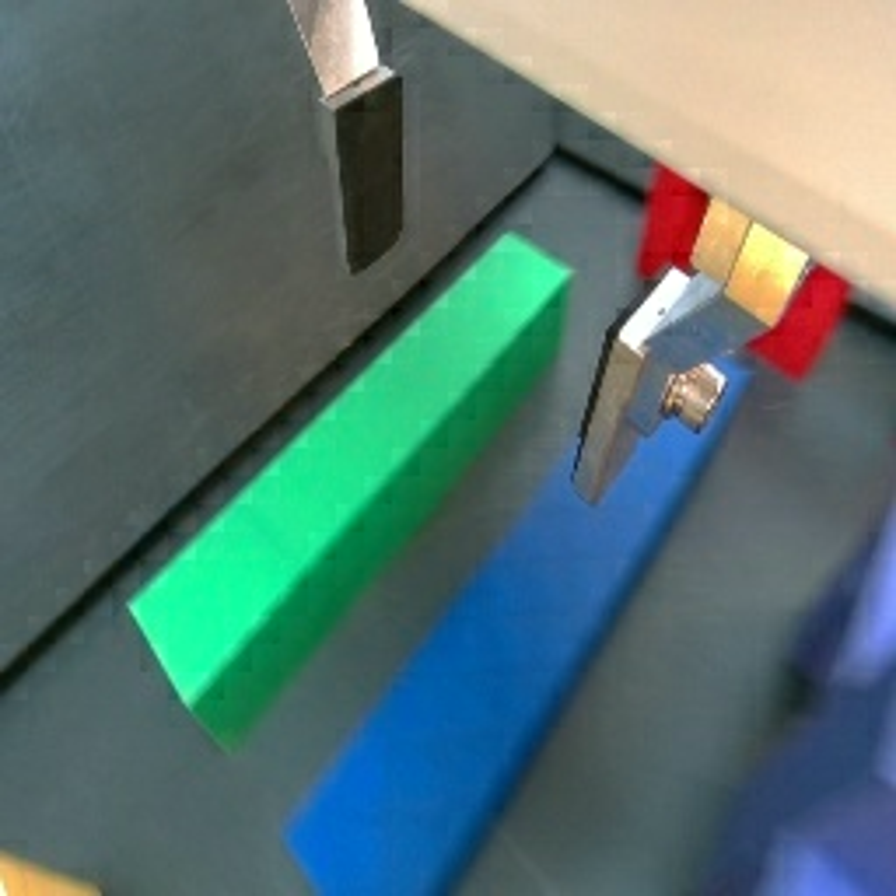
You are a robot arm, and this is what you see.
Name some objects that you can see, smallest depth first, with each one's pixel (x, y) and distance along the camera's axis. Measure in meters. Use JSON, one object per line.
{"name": "yellow wooden block", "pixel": [768, 271], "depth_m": 0.088}
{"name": "dark blue object", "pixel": [414, 792], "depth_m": 0.146}
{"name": "green rectangular block", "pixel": [243, 607], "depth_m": 0.175}
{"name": "red block", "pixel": [677, 208], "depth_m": 0.265}

